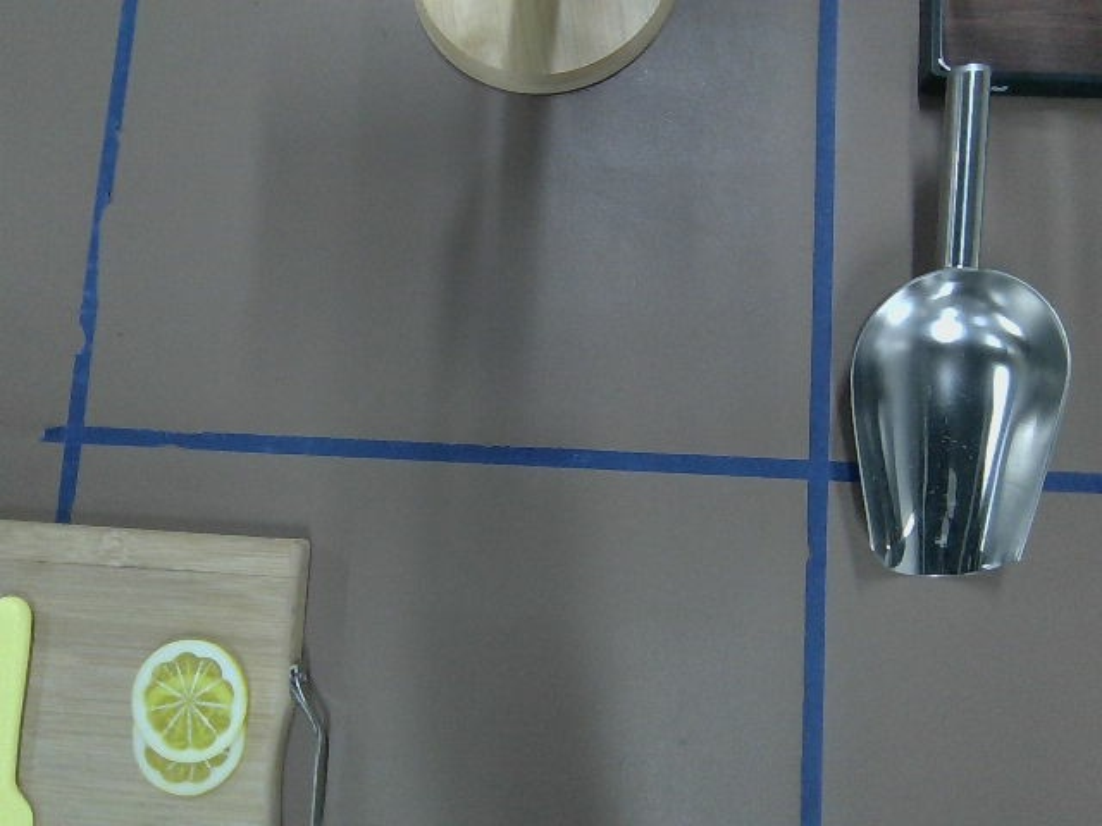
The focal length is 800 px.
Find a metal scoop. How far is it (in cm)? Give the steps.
Position in the image: (961, 362)
Edge pixels: (959, 67), (959, 573)
Span in the image = 573 - 67 = 506 px
True span: about 23.7 cm
Distance = focal length * true span / span in the image = 800 * 23.7 / 506 = 37.5 cm
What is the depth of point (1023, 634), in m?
0.389
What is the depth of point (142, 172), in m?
0.453
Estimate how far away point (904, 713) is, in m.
0.389
